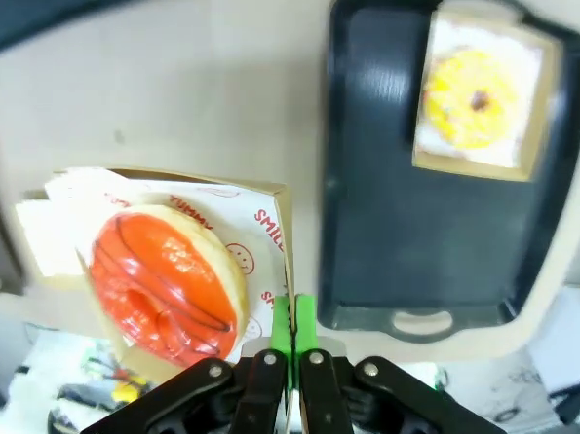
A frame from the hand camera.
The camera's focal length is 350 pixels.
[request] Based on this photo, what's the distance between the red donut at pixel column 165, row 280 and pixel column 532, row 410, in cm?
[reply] Best guess: 339 cm.
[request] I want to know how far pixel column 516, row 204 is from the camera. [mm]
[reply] Pixel column 516, row 204 sits about 347 mm away.
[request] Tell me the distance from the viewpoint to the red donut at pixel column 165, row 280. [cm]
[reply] I'd say 14 cm.
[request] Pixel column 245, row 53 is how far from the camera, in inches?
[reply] It's roughly 12 in from the lens.
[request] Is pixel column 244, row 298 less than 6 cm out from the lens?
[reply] nope
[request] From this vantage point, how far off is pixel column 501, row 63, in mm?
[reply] Its depth is about 251 mm.
